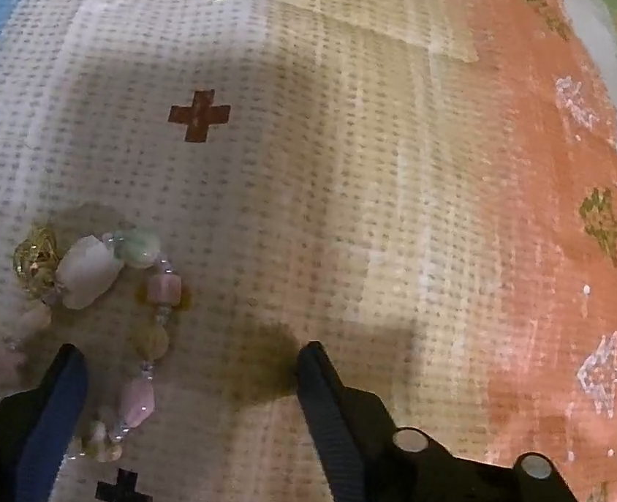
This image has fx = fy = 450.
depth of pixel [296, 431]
4.6in
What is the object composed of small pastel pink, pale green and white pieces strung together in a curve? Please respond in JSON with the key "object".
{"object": "beaded bracelet or necklace"}
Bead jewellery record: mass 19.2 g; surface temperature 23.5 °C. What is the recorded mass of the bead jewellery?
The recorded mass of the bead jewellery is 19.2 g.
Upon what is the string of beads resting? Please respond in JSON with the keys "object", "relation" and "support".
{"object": "string of beads", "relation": "on", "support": "cloth"}
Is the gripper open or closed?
The gripper is open.
